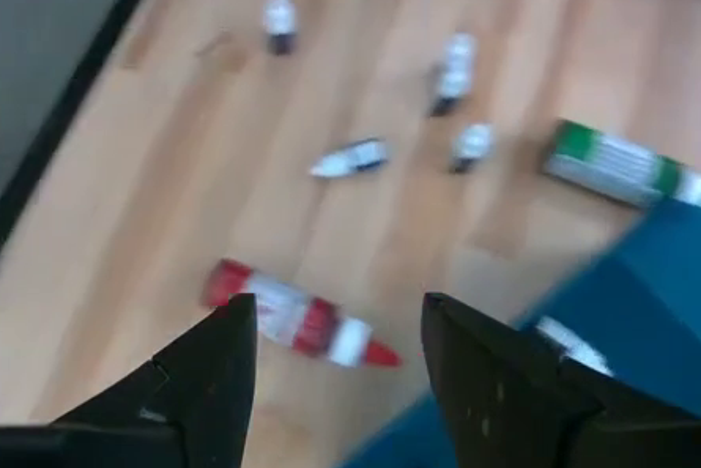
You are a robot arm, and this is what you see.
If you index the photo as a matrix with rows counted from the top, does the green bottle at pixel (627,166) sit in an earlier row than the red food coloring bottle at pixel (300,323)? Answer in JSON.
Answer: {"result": "yes"}
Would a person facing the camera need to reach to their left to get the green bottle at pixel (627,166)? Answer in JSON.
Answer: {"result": "yes"}
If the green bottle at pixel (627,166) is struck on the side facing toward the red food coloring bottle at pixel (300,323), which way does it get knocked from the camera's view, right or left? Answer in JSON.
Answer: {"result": "right"}
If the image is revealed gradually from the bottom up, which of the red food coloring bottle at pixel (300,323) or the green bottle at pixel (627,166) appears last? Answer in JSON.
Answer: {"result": "the green bottle"}
